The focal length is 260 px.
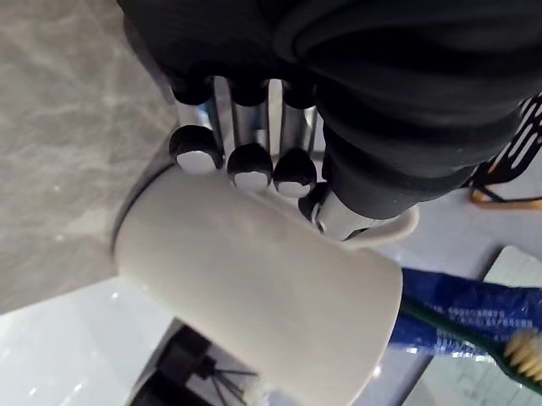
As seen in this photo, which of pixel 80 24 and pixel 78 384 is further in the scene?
pixel 78 384

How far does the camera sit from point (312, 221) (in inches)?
4.73

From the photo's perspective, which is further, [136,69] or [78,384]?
[78,384]

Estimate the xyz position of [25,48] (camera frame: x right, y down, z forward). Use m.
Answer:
(-0.101, -0.065, 0.097)

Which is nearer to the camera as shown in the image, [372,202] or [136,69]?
[372,202]

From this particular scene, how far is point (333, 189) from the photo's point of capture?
3.58 inches

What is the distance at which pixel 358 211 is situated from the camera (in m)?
0.09

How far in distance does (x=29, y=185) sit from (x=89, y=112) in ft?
0.16

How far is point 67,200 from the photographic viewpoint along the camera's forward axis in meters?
0.15

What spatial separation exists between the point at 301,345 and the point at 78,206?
0.15m

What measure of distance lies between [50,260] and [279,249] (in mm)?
150

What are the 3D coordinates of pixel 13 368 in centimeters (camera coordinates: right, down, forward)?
(-23.6, 14.1, 21.6)

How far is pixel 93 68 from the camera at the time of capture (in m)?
0.12

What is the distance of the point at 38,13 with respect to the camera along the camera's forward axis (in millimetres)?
94

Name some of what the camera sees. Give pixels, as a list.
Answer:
- toothbrush [525, 355]

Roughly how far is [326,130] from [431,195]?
0.113ft

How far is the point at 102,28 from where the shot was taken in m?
0.11

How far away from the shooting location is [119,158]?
0.15 meters
